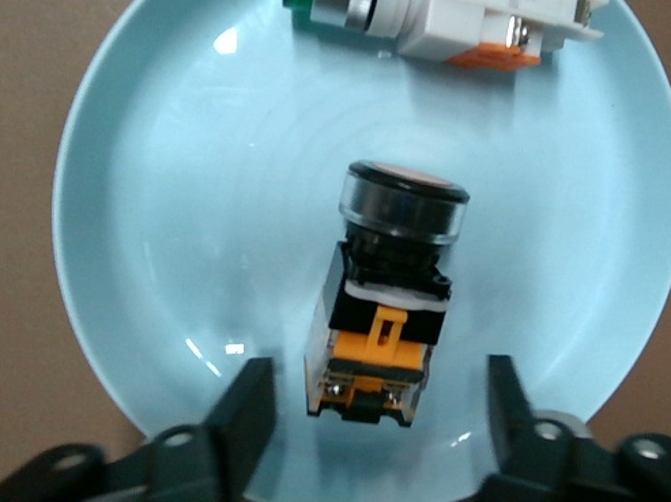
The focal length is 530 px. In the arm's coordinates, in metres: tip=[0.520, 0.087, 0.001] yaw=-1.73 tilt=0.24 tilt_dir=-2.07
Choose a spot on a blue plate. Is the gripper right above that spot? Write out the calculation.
Blue plate: at (222, 117)
Going straight down, the gripper lands at: (382, 380)
Error right in the image ≈ -0.043 m
Error up in the image ≈ 0.082 m
Image right, in the arm's axes = (cos(yaw), sin(yaw)) = (cos(-1.73), sin(-1.73)) = (-0.159, -0.987)
Image up, in the arm's axes = (-sin(yaw), cos(yaw)) = (0.987, -0.159)
Move = error right * image right + error up * image up = -0.043 * (-0.159, -0.987) + 0.082 * (0.987, -0.159) = (0.088, 0.029) m
New position = tip + move = (0.520, 0.087) + (0.088, 0.029) = (0.608, 0.116) m
Length of the move = sqrt(0.088^2 + 0.029^2) = 0.093 m
Lined up (within 0.02 m)? 0.093 >= 0.02, so no
